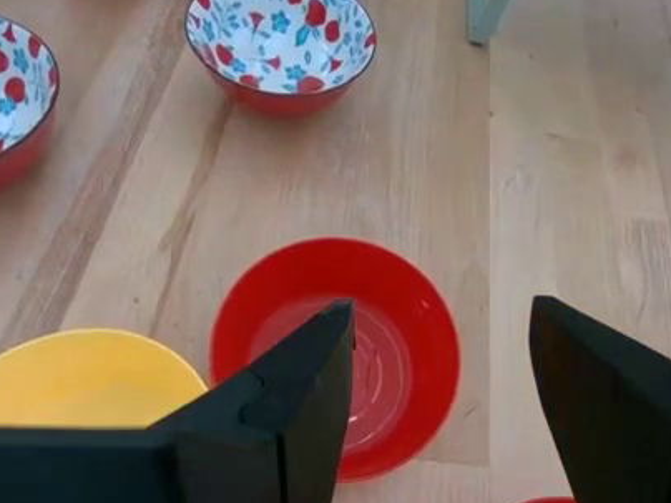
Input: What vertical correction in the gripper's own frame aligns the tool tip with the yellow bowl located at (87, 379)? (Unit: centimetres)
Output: 9.9 down
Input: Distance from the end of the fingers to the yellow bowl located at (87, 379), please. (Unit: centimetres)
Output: 21.3
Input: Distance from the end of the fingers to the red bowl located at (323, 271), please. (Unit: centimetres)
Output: 18.9
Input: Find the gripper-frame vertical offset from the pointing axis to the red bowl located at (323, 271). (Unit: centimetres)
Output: 7.0 down
